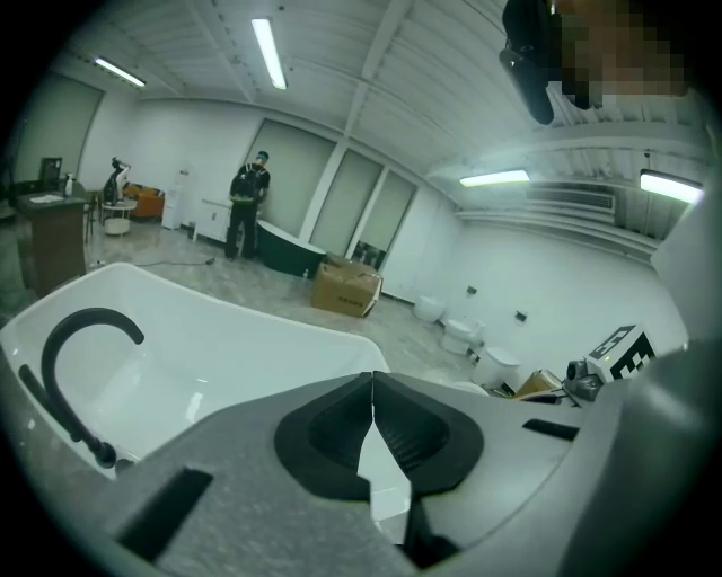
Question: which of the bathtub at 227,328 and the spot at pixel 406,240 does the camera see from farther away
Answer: The spot at pixel 406,240.

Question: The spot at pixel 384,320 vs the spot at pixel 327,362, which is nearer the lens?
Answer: The spot at pixel 327,362.

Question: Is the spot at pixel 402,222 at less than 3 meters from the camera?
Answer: No.

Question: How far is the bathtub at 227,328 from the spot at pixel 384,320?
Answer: 2.24 meters.

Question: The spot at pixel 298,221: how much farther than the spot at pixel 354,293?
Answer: 0.89 meters.

